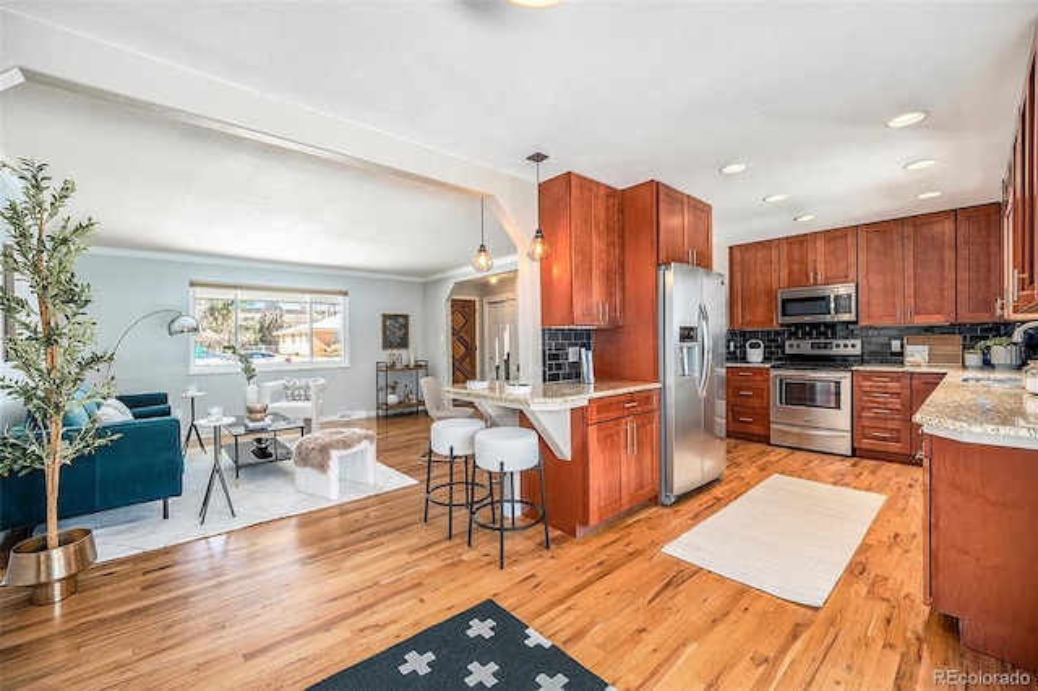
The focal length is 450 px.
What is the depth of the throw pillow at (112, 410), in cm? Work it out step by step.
Endpoints: (96, 412), (132, 413)
Actual span ≈ 30.8 cm
Span in pixels = √((132 - 96)² + (413 - 412)²) = 36 px
Depth = focal length × actual span / span in pixels = 450 × 30.8 / 36 = 385.0 cm
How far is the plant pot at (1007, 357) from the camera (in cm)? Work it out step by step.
Endpoints: (989, 356), (1022, 356)
Actual span ≈ 28.7 cm
Span in pixels = 1022 - 989 = 33 px
Depth = focal length × actual span / span in pixels = 450 × 28.7 / 33 = 391.4 cm
